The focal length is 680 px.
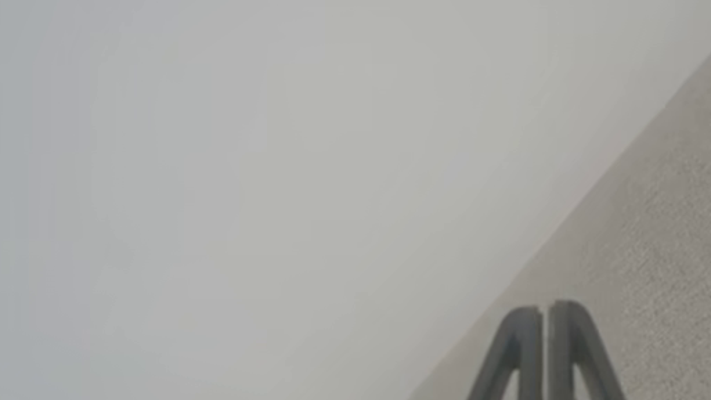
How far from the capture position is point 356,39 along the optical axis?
0.572 meters

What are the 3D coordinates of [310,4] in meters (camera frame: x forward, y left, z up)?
(0.565, 0.033, 0.155)

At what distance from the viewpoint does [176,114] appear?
0.624m

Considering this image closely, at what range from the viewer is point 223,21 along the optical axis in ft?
1.908

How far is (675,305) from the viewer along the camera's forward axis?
10.66 inches

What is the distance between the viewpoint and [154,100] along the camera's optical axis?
621 millimetres

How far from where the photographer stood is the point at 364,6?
559mm

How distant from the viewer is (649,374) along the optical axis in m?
0.264

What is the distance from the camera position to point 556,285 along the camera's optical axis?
0.402m

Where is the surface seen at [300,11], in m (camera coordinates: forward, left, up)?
(0.569, 0.040, 0.150)

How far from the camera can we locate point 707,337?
24.1 centimetres
